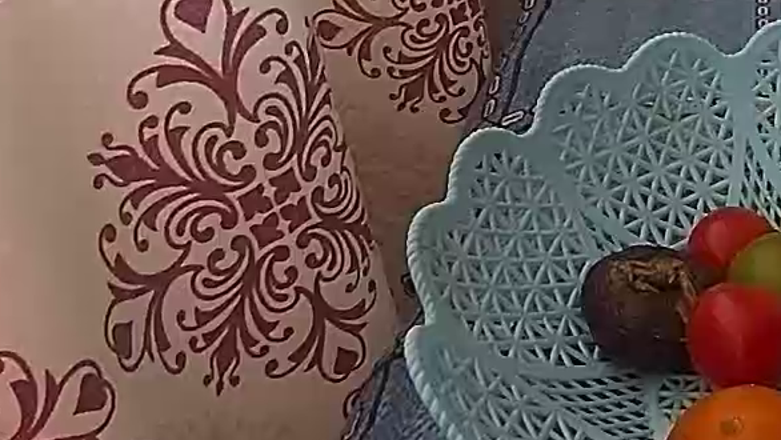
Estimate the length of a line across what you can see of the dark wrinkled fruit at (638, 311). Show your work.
Physical size ≈ 3.3 cm
Edge pixels: (627, 365), (653, 245)
Size in the image = √((653 − 627)² + (365 − 245)²) = 123 px
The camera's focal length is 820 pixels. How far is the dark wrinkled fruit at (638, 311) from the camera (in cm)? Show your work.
Distance = focal length × physical size / size in the image = 820 × 3.3 / 123 = 22.0 cm
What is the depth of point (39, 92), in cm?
17.9
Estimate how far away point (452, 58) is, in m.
0.39
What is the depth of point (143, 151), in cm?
21.2
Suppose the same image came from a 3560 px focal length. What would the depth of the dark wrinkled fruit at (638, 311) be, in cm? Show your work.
Distance = focal length × physical size / size in the image = 3560 × 3.3 / 123 = 95.5 cm
